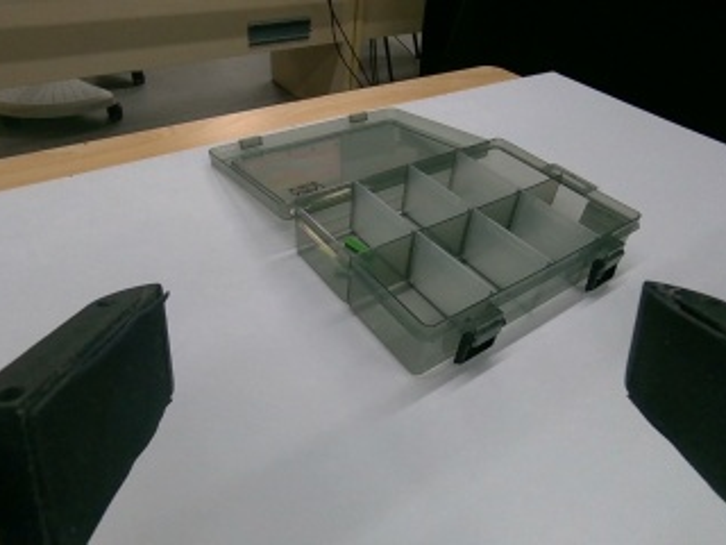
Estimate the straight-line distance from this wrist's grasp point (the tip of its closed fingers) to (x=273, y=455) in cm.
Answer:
14.1

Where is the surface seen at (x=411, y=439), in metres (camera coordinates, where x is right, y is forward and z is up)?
(0.023, 0.235, -0.079)

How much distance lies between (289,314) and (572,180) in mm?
231

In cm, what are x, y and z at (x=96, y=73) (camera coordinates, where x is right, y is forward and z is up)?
(-69.1, 124.5, 51.4)

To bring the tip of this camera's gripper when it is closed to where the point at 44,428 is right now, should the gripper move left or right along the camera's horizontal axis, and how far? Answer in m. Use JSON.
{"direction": "left", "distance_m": 0.046}

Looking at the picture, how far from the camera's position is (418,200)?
0.353 metres

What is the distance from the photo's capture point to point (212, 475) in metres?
0.213

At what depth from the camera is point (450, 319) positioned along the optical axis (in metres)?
0.246

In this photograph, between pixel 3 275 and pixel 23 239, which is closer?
pixel 3 275

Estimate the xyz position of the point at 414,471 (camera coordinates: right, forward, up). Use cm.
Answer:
(2.3, 22.3, -9.0)

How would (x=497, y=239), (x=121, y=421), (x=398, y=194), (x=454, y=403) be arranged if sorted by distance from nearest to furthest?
(x=121, y=421) < (x=454, y=403) < (x=497, y=239) < (x=398, y=194)

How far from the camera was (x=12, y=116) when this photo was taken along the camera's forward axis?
152.9cm

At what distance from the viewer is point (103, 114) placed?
1719 mm

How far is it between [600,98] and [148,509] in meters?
0.633

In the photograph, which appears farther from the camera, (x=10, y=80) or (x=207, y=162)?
(x=10, y=80)

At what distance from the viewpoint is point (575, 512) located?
0.216 meters

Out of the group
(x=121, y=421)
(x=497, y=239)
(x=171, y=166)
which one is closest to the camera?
(x=121, y=421)

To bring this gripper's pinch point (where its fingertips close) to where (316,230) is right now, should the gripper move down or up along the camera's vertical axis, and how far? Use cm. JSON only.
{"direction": "up", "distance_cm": 3.2}

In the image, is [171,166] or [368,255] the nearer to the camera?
[368,255]

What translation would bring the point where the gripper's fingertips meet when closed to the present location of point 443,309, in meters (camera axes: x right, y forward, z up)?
(0.041, 0.180, -0.015)

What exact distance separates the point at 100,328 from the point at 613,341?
292 mm

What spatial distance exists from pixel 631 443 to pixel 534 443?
1.95 inches

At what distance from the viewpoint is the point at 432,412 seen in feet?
0.813

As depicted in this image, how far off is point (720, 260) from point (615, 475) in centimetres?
22.5

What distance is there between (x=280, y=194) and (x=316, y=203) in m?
0.039

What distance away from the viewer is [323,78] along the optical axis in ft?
5.762

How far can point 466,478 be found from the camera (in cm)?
22.3
